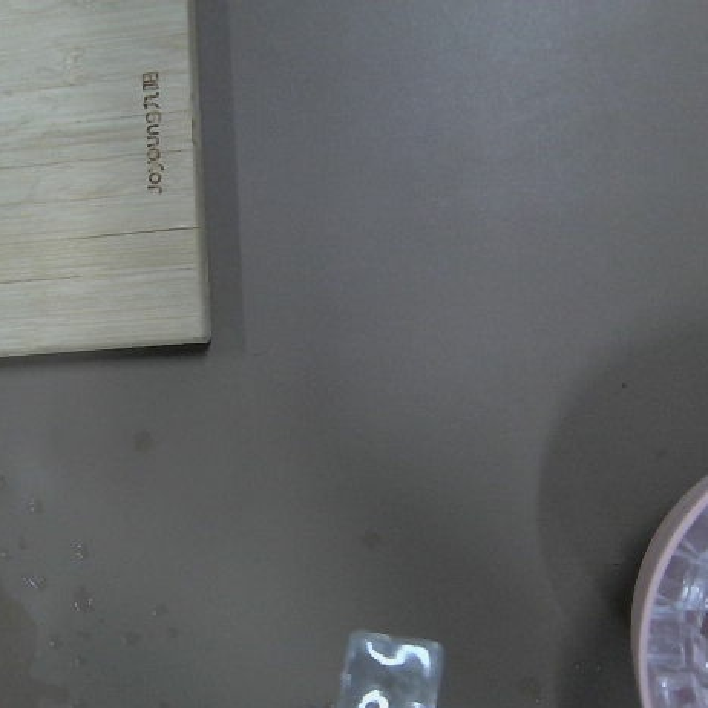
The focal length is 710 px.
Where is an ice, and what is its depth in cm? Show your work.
Pixel: (393, 675)
Edge pixels: (342, 682), (436, 695)
Span in the image = √((436 - 342)² + (695 - 682)²) = 95 px
Actual span ≈ 2.2 cm
Distance from the camera = focal length × actual span / span in the image = 710 × 2.2 / 95 = 16.4 cm
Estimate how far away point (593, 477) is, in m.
0.382
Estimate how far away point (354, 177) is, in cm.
40.5
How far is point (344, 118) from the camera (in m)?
0.407
